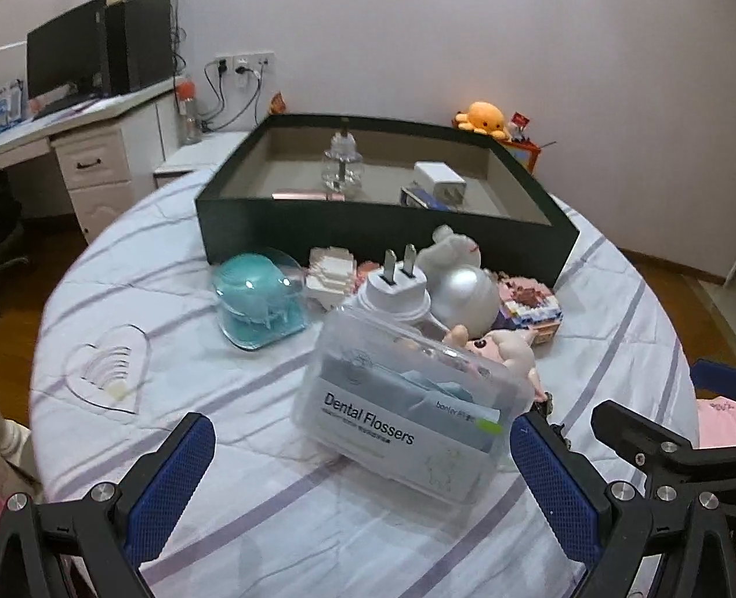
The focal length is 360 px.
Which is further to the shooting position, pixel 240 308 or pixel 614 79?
pixel 614 79

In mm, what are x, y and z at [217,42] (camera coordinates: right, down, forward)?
(-582, -1025, 1051)

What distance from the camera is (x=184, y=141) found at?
1205mm

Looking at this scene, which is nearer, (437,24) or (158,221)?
(158,221)

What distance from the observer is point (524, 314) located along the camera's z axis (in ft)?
0.69

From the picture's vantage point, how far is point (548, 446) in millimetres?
84

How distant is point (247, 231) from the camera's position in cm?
23.3

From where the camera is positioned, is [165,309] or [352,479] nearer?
[352,479]

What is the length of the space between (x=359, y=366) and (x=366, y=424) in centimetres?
2.4

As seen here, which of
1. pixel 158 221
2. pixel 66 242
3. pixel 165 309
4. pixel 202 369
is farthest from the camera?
pixel 66 242

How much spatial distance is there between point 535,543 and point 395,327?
0.12 meters

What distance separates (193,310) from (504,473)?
204 mm

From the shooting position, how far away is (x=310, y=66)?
1167 millimetres

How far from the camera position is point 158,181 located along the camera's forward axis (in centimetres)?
106.1

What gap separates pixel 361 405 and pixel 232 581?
94 millimetres

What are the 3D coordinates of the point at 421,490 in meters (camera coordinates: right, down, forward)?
(0.022, 0.078, 0.130)

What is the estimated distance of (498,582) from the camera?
0.358 ft

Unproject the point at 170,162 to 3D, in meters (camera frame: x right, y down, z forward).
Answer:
(-0.710, -0.503, 1.090)

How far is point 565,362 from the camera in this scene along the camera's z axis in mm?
208

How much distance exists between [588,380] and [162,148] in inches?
54.77

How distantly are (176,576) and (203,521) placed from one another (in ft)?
0.10

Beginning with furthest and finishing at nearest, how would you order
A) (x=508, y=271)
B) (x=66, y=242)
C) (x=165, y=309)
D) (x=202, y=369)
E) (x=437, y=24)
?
1. (x=66, y=242)
2. (x=437, y=24)
3. (x=508, y=271)
4. (x=165, y=309)
5. (x=202, y=369)

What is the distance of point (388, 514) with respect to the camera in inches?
5.26
